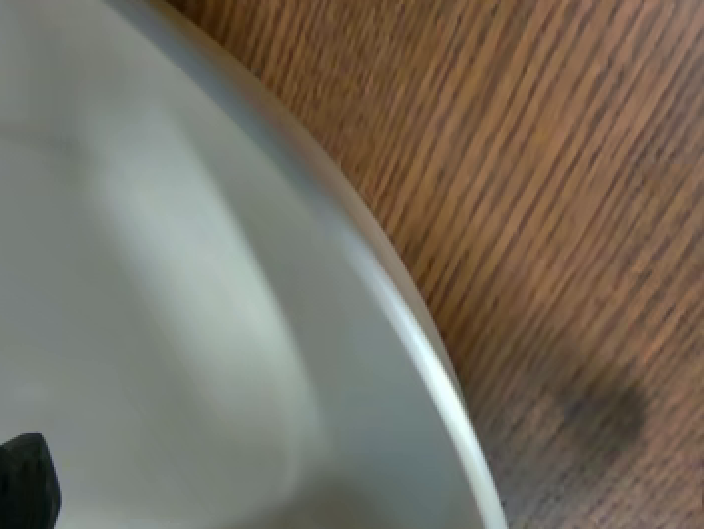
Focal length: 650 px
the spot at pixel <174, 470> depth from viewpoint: 13.5 centimeters
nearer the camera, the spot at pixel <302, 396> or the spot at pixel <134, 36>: the spot at pixel <134, 36>
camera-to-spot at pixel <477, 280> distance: 10.6 centimeters
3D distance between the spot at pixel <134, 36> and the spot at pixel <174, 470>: 8.5 centimeters
